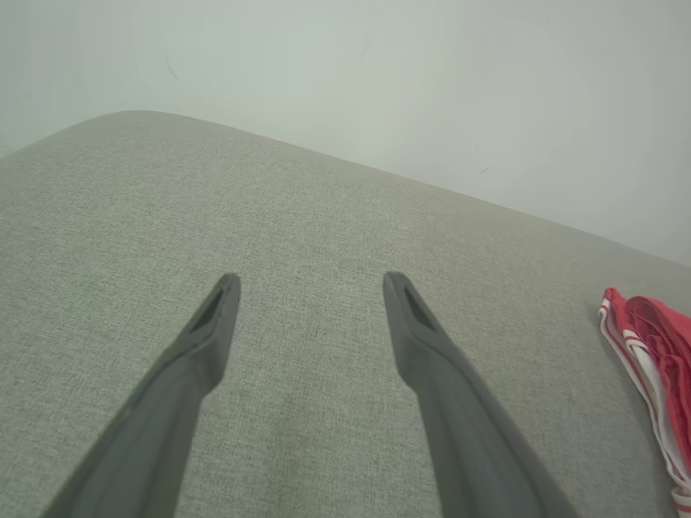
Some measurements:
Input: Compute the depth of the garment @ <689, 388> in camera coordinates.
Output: 234 millimetres
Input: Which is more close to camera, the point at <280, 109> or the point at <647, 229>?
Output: The point at <280, 109>
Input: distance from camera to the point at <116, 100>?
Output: 587 millimetres
